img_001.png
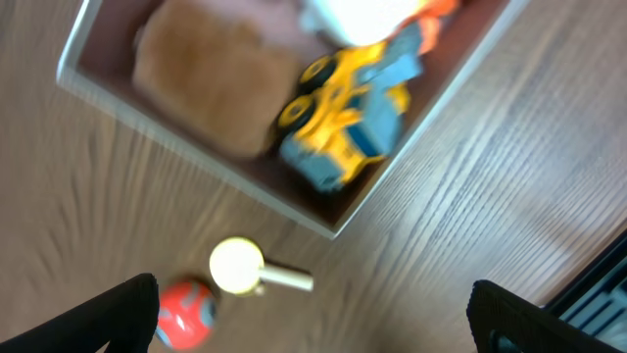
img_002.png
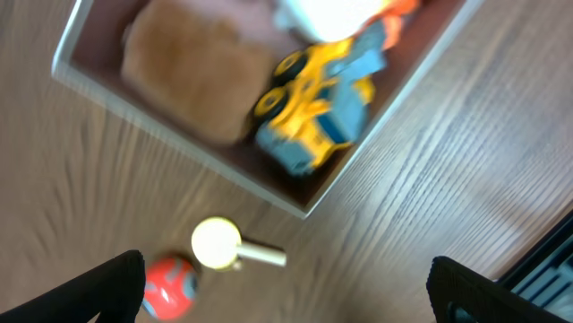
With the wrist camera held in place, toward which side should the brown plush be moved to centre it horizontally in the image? right
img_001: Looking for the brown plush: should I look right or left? left
